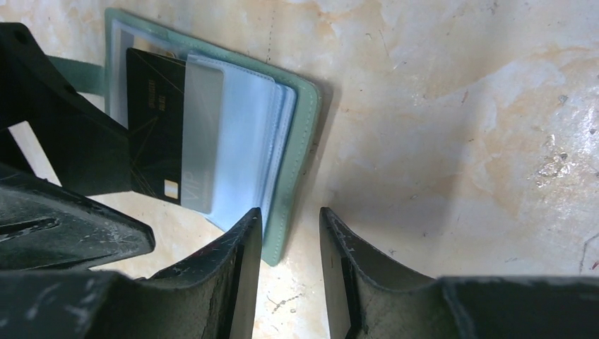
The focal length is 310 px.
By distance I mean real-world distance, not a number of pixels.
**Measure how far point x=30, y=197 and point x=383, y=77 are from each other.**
14 cm

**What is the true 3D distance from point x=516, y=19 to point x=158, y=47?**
17 cm

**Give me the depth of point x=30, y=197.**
11 cm

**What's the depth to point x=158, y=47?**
18 cm

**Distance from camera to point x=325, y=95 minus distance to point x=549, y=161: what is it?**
3 cm

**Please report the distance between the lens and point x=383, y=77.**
12 cm

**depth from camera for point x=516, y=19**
10 cm

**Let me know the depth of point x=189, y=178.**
18 cm

